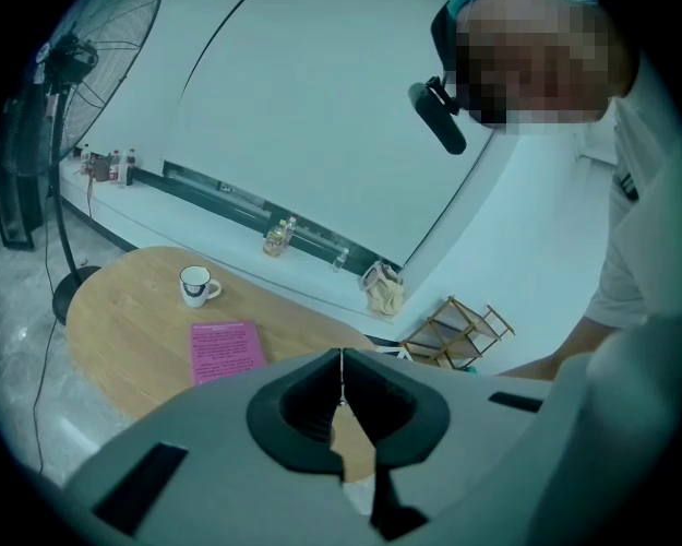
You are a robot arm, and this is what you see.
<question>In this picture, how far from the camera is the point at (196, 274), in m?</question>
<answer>0.346 m</answer>
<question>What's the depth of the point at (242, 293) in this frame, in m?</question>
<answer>0.500 m</answer>
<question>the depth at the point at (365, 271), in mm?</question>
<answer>1242 mm</answer>
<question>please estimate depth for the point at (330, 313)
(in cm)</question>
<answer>103.1 cm</answer>
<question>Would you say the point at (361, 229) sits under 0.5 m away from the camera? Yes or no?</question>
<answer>no</answer>
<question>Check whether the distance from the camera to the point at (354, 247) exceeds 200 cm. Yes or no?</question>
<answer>no</answer>
